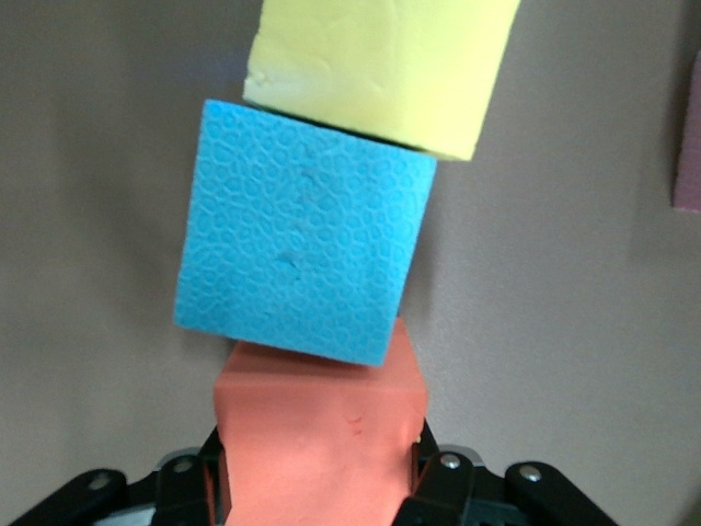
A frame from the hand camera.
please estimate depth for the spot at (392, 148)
The range from the camera to the spot at (392, 148) is 102 mm.
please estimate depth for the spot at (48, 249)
The range from the camera to the spot at (48, 249) is 165 mm.
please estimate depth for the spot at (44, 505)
The range from the camera to the spot at (44, 505) is 97 mm.
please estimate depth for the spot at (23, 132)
The range from the camera to the spot at (23, 132) is 155 mm.
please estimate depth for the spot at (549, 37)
The range from the camera to the spot at (549, 37) is 157 mm.
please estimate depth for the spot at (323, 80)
The range from the camera to the spot at (323, 80) is 99 mm.
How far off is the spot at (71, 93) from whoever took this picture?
Relative to the camera, the spot at (71, 93) sits at a depth of 153 mm.
